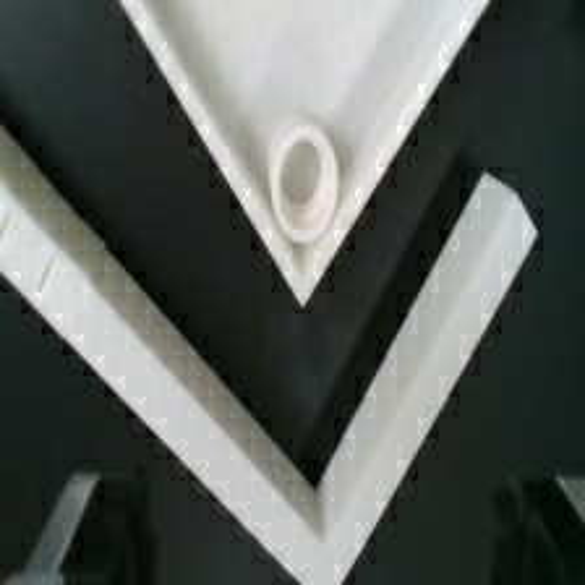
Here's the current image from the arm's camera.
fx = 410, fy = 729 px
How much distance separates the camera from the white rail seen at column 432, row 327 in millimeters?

230 millimetres

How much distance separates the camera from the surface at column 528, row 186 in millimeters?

248 millimetres

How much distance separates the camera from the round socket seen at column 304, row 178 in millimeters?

224 millimetres

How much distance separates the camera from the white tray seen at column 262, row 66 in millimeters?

210 millimetres

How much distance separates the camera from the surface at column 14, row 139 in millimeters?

201 millimetres

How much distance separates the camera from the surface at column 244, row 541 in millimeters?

265 millimetres

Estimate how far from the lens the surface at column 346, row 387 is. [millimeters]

254 millimetres

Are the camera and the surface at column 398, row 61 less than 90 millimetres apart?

No

